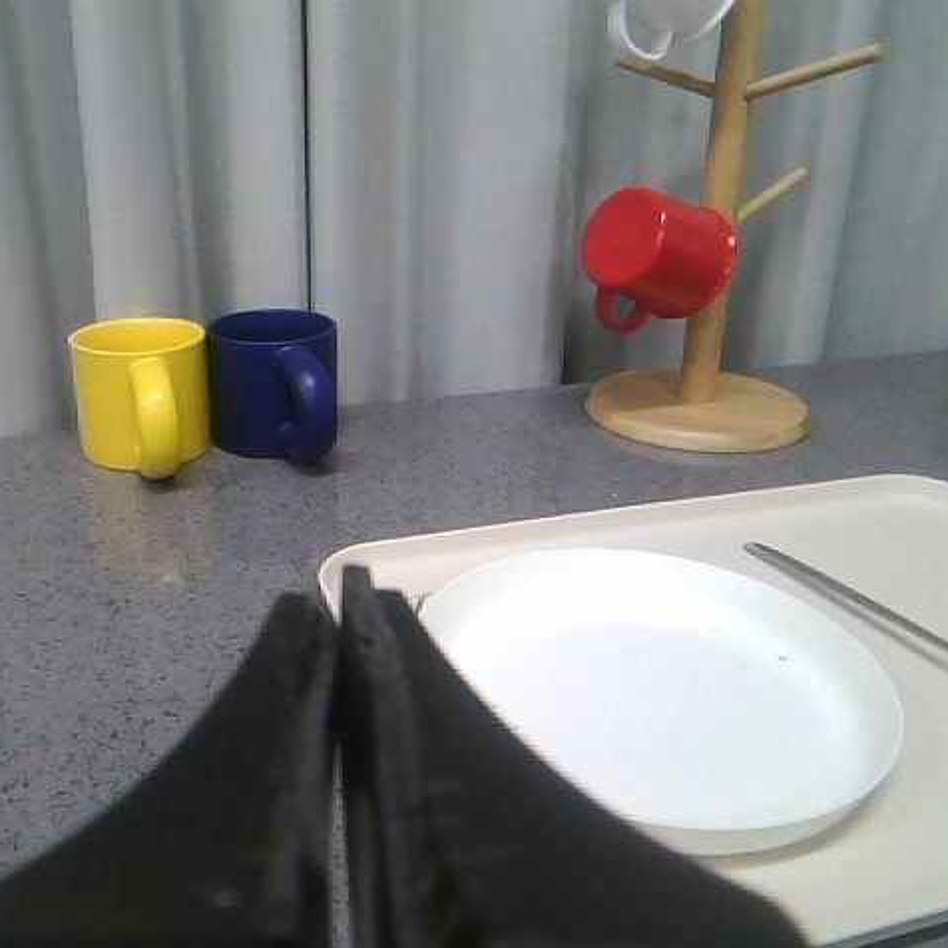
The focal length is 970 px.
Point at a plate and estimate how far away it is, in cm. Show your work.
Position in the image: (694, 696)
Edges: (484, 565), (859, 802)
Size in the image = √((859 - 484)² + (802 - 565)²) = 444 px
Actual size ≈ 18.2 cm
Depth = focal length × actual size / size in the image = 970 × 18.2 / 444 = 39.8 cm
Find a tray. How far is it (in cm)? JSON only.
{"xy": [887, 875], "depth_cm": 31.6}
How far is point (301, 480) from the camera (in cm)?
61.5
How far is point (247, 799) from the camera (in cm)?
7.3
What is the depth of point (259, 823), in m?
0.069
